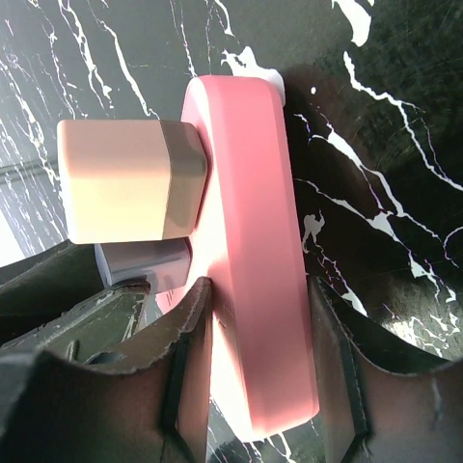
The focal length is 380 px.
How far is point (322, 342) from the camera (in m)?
0.11
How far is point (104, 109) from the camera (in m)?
0.27
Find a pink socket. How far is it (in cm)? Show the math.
Pixel: (245, 238)
Edge pixels: (217, 76), (267, 435)
Apparent span = sqrt((267 - 217)**2 + (435 - 76)**2) = 362 px
Actual span ~ 12.5 cm
Distance = focal length * actual span / apparent span = 380 * 12.5 / 362 = 13.1 cm
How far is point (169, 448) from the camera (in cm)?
7.3
